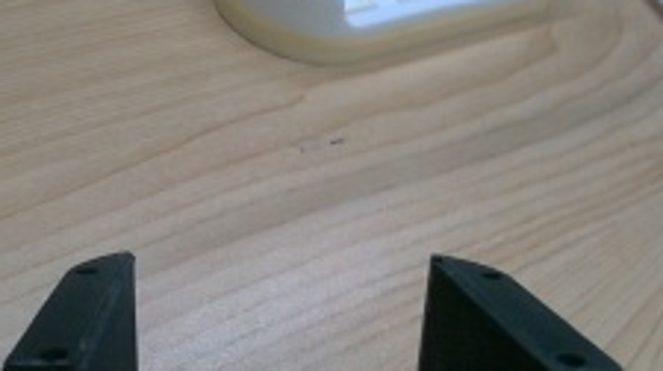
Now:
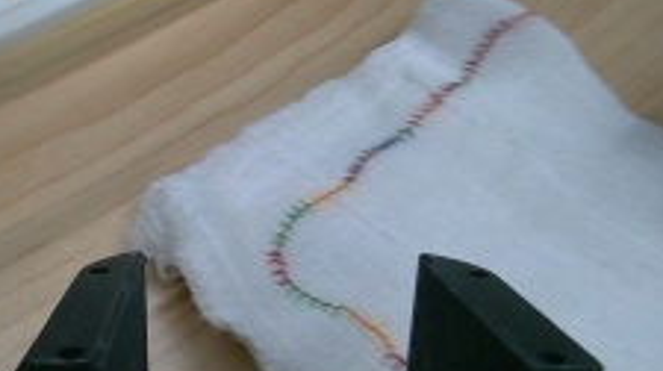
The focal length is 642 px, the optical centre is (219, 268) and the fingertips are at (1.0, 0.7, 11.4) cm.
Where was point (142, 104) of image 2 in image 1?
[450, 103]
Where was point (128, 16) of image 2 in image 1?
[434, 35]
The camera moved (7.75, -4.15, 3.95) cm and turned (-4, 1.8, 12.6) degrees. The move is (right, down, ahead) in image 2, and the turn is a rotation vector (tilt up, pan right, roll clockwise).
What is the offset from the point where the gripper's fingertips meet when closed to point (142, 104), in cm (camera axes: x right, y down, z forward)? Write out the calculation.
In image 1: (450, 103)
Lens distortion: small
With the camera's turn undone = (450, 103) rotated by (4, -1.8, -12.6) degrees = (386, 11)
Parallax in x = 386 - 142 = 244 px
Pixels from centre = 386 - 219 = 167 px
Depth = (focal length · move right - pixels from centre · move ahead) / parallax = (642 · 7.75 - 167 · 3.95) / 244 = (4975.5 - 659.65) / 244 = 4315.85 / 244 = 17.7 cm
Right of the camera = (x - centre x) · depth / focal length = (142 - 219) · 17.7 / 642 = -2.1 cm
Down from the camera = (y - centre y) · depth / focal length = (104 - 268) · 17.7 / 642 = -4.5 cm
From the fingertips = (right, down, depth) - fingertips = (-2.1, -4.5, 17.7) - (1.0, 0.7, 11.4) = (-3.1, -5.2, 6.3) cm
If I closed now, would that point be between the fingertips? no
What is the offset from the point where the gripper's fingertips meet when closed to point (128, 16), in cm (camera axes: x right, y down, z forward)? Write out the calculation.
In image 1: (434, 35)
Lens distortion: small
With the camera's turn undone = (434, 35) rotated by (4, -1.8, -12.6) degrees = (356, -55)
Parallax in x = 356 - 128 = 228 px
Pixels from centre = 356 - 219 = 137 px
Depth = (focal length · move right - pixels from centre · move ahead) / parallax = (642 · 7.75 - 137 · 3.95) / 228 = (4975.5 - 541.15) / 228 = 4434.35 / 228 = 19.4 cm
Right of the camera = (x - centre x) · depth / focal length = (128 - 219) · 19.4 / 642 = -2.7 cm
Down from the camera = (y - centre y) · depth / focal length = (16 - 268) · 19.4 / 642 = -7.6 cm
From the fingertips = (right, down, depth) - fingertips = (-2.7, -7.6, 19.4) - (1.0, 0.7, 11.4) = (-3.7, -8.3, 8.0) cm
If I closed now, would that point be between the fingertips? no
